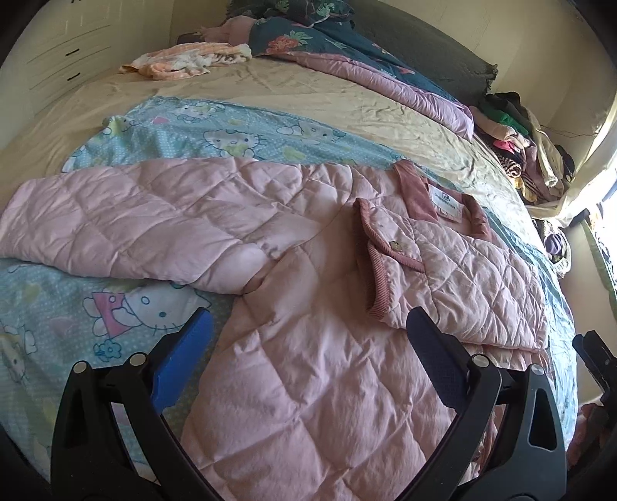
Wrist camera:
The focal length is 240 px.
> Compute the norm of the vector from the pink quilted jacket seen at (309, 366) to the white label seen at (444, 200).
approx. 375 mm
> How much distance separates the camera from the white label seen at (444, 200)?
approx. 382 mm
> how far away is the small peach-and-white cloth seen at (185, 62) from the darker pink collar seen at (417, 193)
approx. 823 mm
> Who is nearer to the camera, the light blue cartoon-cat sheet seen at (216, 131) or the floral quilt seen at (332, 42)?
the light blue cartoon-cat sheet
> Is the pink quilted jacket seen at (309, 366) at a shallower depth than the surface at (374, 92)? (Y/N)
Y
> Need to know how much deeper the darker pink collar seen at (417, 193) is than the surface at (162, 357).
approx. 269 mm
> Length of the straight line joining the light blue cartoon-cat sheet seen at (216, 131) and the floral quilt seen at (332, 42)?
approx. 951 mm
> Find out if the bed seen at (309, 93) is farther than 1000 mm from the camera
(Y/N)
N
